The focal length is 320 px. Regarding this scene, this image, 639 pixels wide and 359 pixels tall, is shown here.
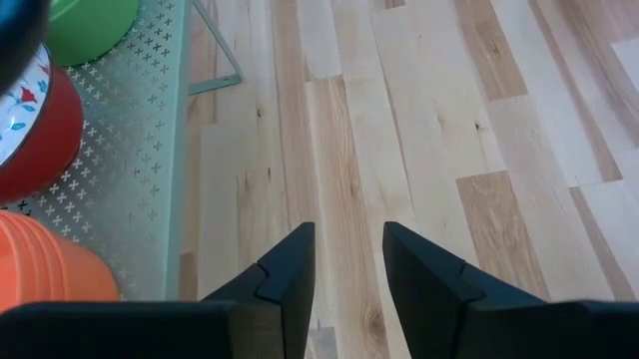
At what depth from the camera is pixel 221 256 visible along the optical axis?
32.4cm

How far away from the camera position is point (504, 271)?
0.269 m

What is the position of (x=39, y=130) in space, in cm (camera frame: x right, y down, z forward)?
(-15.1, -2.8, 17.1)

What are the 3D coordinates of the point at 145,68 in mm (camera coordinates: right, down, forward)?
(-133, -86, 242)

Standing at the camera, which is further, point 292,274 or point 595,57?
point 595,57

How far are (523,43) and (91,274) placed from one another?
421mm

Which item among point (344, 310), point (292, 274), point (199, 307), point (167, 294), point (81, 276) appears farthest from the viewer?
point (344, 310)

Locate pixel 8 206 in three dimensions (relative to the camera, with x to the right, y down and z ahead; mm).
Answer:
(-218, 17, 223)

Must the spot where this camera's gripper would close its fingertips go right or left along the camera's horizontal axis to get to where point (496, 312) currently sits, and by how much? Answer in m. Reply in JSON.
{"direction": "right", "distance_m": 0.017}

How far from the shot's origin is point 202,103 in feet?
1.301

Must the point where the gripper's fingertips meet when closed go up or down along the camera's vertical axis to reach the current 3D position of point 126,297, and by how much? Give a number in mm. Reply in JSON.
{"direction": "down", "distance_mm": 47}

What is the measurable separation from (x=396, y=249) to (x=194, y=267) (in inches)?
11.31

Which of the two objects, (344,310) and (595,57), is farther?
(595,57)

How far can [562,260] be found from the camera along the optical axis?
263 mm

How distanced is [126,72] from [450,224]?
0.972ft

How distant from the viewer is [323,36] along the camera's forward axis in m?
0.394

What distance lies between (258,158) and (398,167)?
150mm

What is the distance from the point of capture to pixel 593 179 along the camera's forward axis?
0.279m

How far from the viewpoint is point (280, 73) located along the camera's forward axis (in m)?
0.388

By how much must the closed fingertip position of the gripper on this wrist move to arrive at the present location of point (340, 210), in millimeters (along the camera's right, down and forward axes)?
(8, 8, 206)

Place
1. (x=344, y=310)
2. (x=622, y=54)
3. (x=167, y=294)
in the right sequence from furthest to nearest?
(x=622, y=54)
(x=344, y=310)
(x=167, y=294)

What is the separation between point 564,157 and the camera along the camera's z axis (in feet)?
0.953

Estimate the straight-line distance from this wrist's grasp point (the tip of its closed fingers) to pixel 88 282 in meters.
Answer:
0.138

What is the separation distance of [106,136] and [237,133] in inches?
6.13

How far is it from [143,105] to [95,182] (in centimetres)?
6.3

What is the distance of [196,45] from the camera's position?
433 mm

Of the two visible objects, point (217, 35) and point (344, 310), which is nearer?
point (344, 310)
